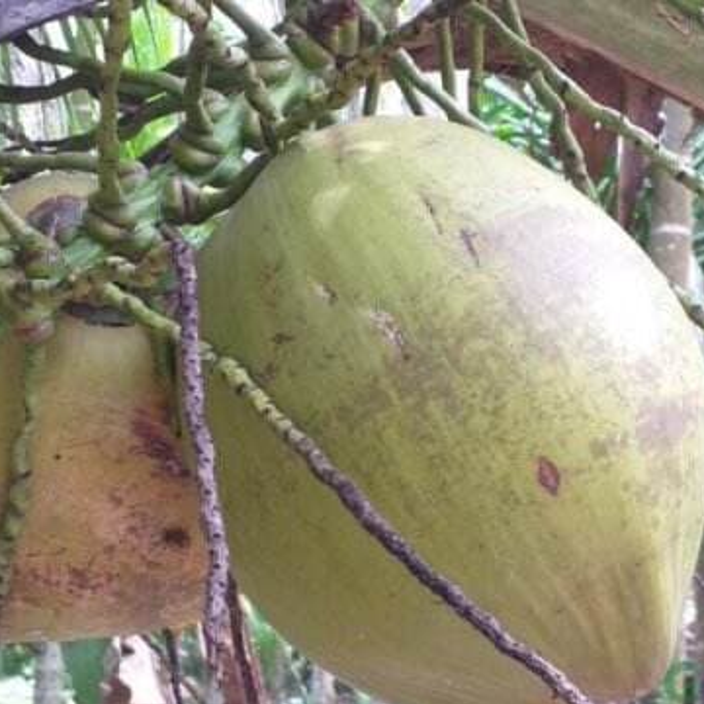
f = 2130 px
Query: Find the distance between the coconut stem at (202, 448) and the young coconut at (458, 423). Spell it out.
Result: one hundred two millimetres
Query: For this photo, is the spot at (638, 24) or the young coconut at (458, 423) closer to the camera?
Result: the young coconut at (458, 423)
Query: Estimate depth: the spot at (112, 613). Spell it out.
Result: eight hundred ninety-two millimetres
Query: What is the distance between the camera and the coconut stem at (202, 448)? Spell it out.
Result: seven hundred twenty millimetres
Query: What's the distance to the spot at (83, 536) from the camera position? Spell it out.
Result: eight hundred fifty-eight millimetres
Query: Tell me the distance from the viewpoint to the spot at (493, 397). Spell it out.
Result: seven hundred sixty-eight millimetres
